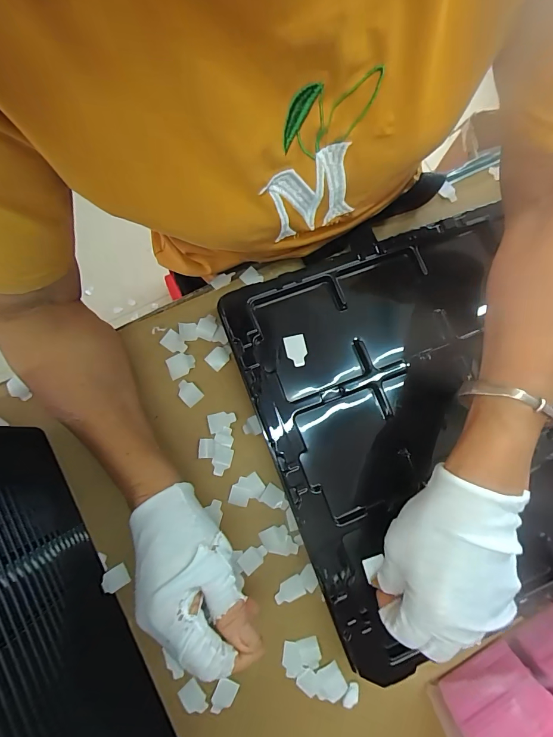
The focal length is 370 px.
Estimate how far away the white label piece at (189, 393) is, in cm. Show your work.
Edge pixels: (179, 382), (198, 402)
Actual span ≈ 2.6 cm
Span in the image = √((198 − 179)² + (402 − 382)²) = 28 px
Distance = focal length × actual span / span in the image = 370 × 2.6 / 28 = 34.4 cm
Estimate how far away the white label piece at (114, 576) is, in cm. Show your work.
Edge pixels: (102, 587), (128, 571)
Actual span ≈ 2.6 cm
Span in the image = √((128 − 102)² + (587 − 571)²) = 31 px
Distance = focal length × actual span / span in the image = 370 × 2.6 / 31 = 31.0 cm
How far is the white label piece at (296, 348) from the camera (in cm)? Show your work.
Edge pixels: (292, 335), (299, 367)
Actual span ≈ 2.9 cm
Span in the image = √((299 − 292)² + (367 − 335)²) = 33 px
Distance = focal length × actual span / span in the image = 370 × 2.9 / 33 = 32.5 cm
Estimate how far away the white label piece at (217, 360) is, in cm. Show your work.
Edge pixels: (208, 365), (228, 346)
Actual span ≈ 2.6 cm
Span in the image = √((228 − 208)² + (365 − 346)²) = 28 px
Distance = focal length × actual span / span in the image = 370 × 2.6 / 28 = 34.4 cm
